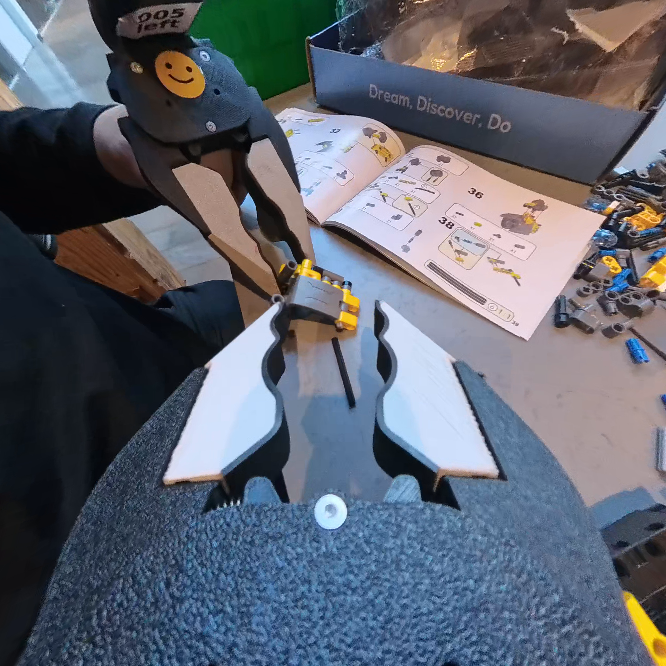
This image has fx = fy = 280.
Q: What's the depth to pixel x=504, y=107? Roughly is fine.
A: Around 23 cm.
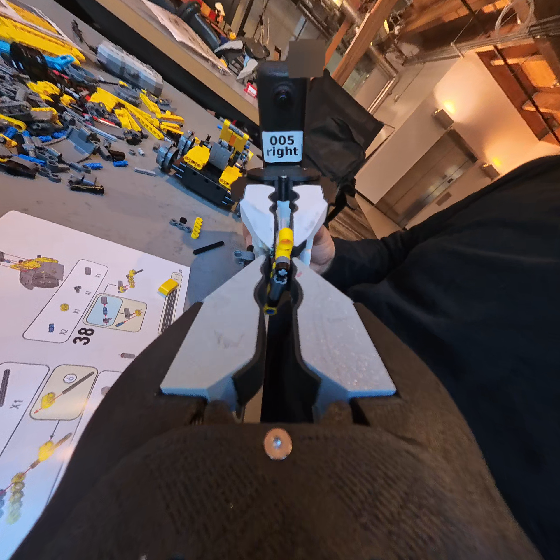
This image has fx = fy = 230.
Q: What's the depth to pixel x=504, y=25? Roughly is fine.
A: Around 305 cm.
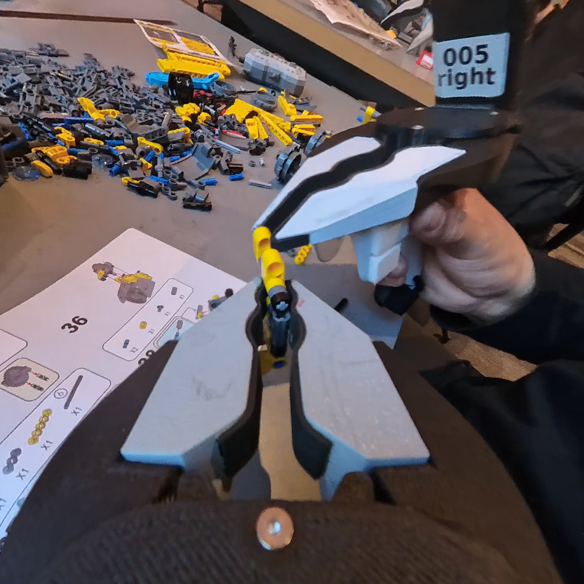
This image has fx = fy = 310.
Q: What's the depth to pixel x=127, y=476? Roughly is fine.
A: Around 6 cm.
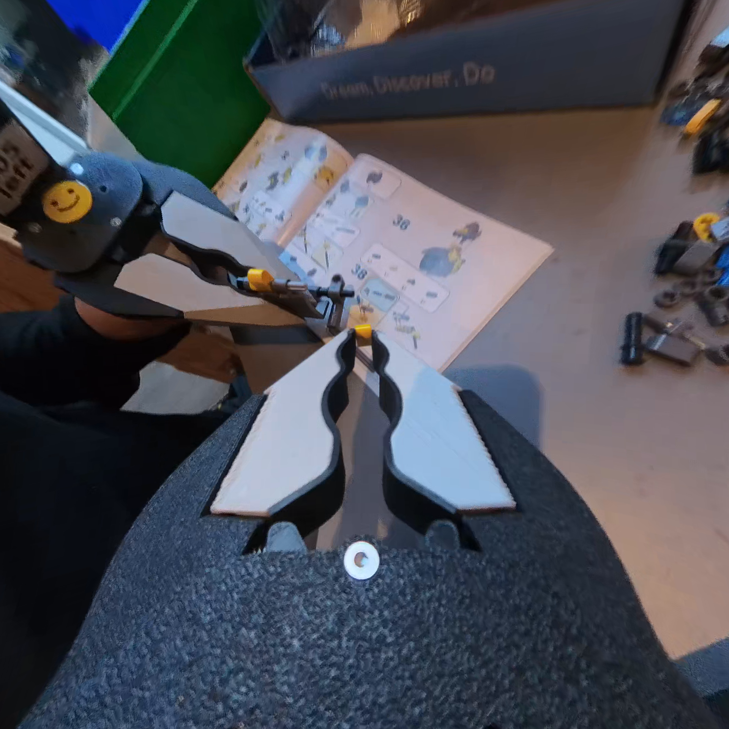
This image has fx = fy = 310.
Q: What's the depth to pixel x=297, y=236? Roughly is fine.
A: Around 25 cm.
